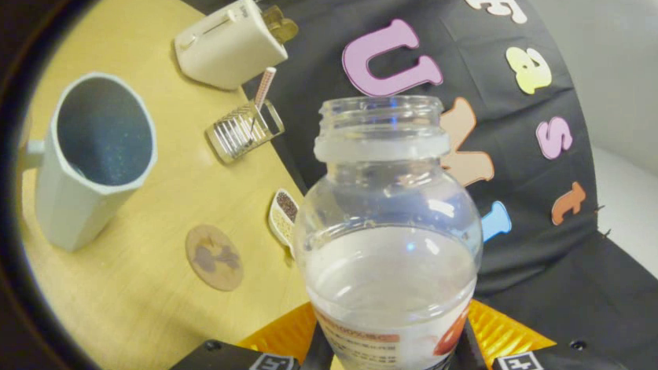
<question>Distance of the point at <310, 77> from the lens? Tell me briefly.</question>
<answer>The depth is 786 millimetres.</answer>
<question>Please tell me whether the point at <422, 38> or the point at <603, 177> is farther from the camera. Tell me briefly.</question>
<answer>The more distant is the point at <603, 177>.</answer>
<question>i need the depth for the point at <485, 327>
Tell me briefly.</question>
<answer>Roughly 80 millimetres from the viewpoint.</answer>
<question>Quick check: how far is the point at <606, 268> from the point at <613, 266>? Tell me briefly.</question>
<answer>Estimated: 46 millimetres.</answer>
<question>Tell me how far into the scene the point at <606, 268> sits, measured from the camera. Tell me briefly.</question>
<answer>About 570 millimetres.</answer>
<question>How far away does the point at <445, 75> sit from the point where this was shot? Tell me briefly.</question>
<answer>The depth is 770 millimetres.</answer>
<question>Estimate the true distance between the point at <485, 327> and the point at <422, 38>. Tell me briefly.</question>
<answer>approx 990 millimetres</answer>
